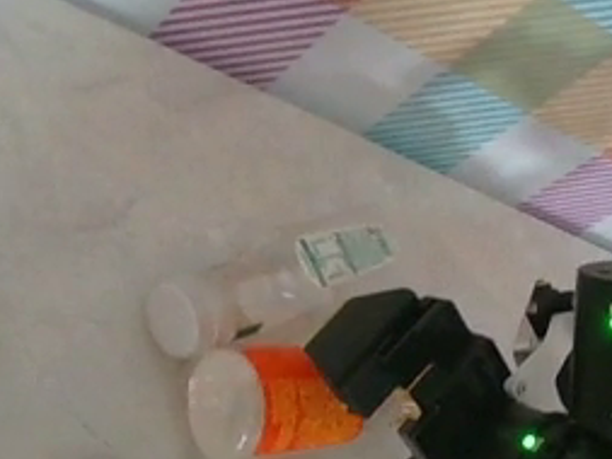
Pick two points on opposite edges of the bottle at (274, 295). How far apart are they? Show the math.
Physical span ~ 4.0 cm
Endpoints: (258, 252), (285, 322)
Apparent span = sqrt((285 - 258)**2 + (322 - 252)**2) = 75 px
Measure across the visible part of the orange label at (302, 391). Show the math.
Physical span ~ 5.1 cm
Endpoints: (296, 348), (311, 448)
Apparent span = sqrt((311 - 296)**2 + (448 - 348)**2) = 101 px
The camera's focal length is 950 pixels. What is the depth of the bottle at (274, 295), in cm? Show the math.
Distance from the camera = focal length * physical span / apparent span = 950 * 4.0 / 75 = 50.7 cm
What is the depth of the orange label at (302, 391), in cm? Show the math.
Distance from the camera = focal length * physical span / apparent span = 950 * 5.1 / 101 = 48.0 cm
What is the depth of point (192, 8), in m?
0.56
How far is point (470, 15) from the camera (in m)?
0.59
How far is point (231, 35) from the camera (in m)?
0.59
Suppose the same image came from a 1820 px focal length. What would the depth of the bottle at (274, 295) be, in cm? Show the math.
Distance from the camera = focal length * physical span / apparent span = 1820 * 4.0 / 75 = 97.1 cm
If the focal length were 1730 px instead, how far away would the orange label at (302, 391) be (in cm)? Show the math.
Distance from the camera = focal length * physical span / apparent span = 1730 * 5.1 / 101 = 87.4 cm
